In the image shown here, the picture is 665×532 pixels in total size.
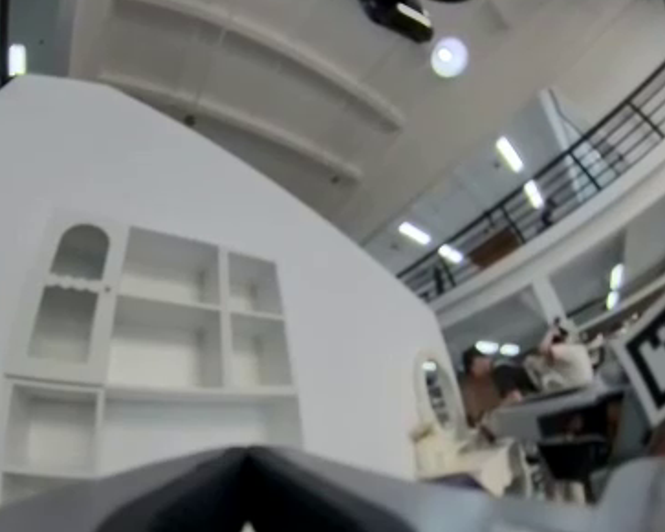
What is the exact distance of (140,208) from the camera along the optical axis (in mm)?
1163

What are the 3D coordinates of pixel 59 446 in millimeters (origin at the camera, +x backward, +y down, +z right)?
(-464, 568, -828)

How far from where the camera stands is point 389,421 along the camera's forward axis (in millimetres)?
1558

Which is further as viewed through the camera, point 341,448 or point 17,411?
point 341,448

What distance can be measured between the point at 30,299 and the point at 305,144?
5735mm

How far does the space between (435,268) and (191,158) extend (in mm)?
5400

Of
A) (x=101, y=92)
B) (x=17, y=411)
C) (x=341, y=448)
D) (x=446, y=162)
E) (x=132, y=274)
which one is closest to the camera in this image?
(x=17, y=411)

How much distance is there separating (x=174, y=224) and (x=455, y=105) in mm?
5904

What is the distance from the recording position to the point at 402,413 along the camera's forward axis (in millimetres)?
1677

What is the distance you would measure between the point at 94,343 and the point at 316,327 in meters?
1.136

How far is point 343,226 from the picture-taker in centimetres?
711.2

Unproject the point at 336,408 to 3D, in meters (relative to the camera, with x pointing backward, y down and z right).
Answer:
(-1.314, 0.713, 0.049)

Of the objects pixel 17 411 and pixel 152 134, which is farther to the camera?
pixel 152 134

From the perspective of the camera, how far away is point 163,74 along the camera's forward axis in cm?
363.1

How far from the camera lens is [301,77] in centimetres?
460.9

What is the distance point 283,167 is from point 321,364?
513.7 centimetres

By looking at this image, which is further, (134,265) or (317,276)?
(317,276)

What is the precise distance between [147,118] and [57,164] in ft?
2.974

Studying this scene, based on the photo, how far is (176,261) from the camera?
1093mm

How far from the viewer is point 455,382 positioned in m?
2.408

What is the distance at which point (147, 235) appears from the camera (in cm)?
92.9

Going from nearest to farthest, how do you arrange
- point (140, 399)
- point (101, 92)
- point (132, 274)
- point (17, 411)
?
point (17, 411), point (140, 399), point (132, 274), point (101, 92)

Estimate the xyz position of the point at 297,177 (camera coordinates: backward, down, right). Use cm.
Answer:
(-605.0, -195.7, -69.6)
